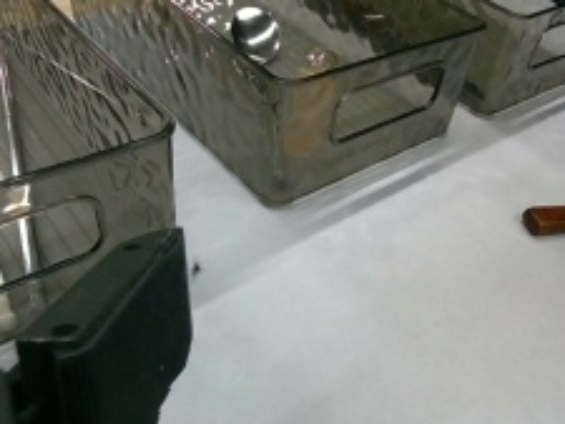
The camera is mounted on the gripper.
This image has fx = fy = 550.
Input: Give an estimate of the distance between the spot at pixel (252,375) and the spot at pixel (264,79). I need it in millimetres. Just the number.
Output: 128
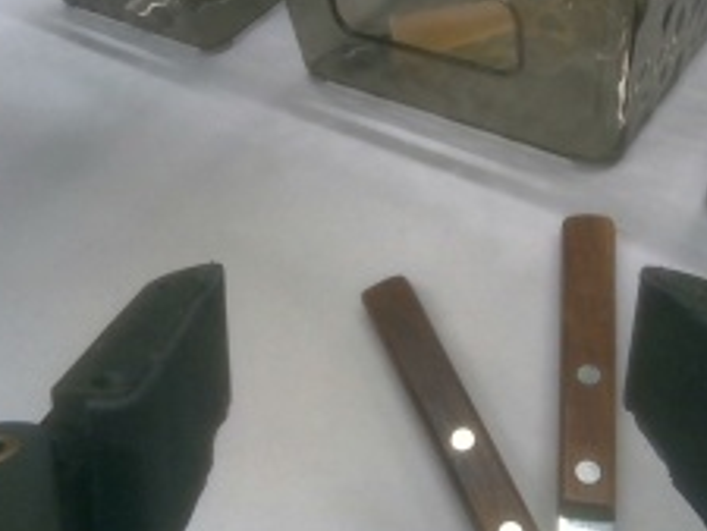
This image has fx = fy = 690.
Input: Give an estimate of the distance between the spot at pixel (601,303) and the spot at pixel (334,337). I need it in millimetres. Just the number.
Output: 82
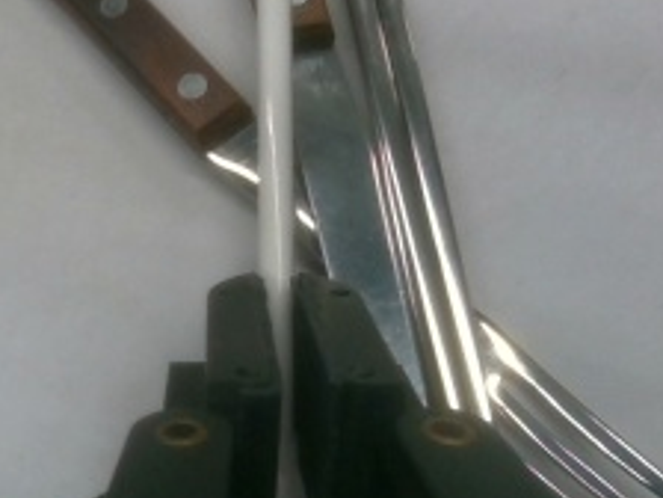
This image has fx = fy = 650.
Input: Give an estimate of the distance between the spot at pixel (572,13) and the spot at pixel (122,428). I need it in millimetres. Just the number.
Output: 120
